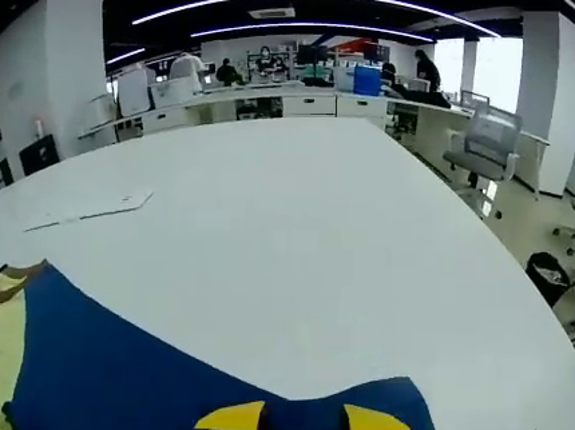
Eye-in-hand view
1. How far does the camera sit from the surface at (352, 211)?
It's about 321 millimetres away.
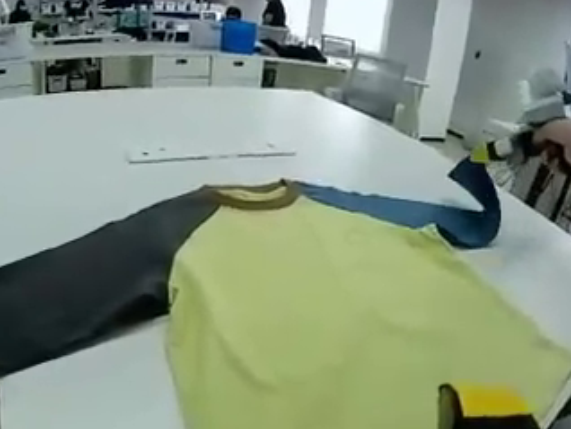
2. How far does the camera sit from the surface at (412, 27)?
It's about 4177 millimetres away.
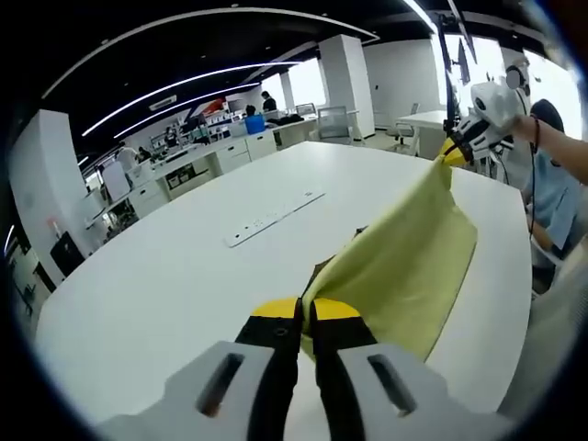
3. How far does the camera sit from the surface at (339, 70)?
It's about 3496 millimetres away.
